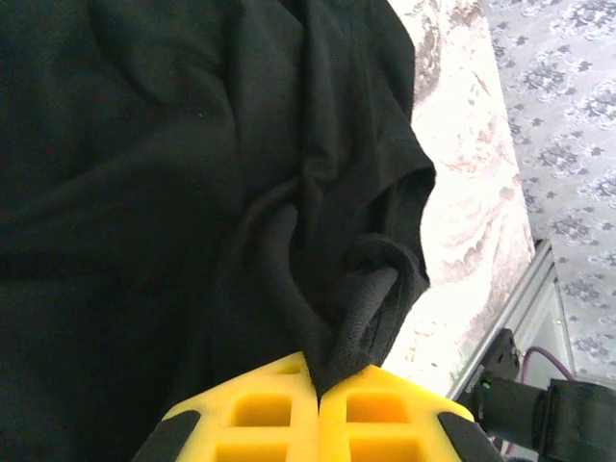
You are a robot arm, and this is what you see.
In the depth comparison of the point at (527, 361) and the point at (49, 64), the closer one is the point at (49, 64).
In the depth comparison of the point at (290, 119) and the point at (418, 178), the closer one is the point at (290, 119).
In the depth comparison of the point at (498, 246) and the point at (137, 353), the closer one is the point at (137, 353).
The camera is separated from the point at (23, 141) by 14.8 cm.
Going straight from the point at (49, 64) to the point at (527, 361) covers 61.6 cm.
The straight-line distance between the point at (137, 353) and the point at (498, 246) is 43.9 cm.
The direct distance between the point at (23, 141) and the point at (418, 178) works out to 25.4 cm.
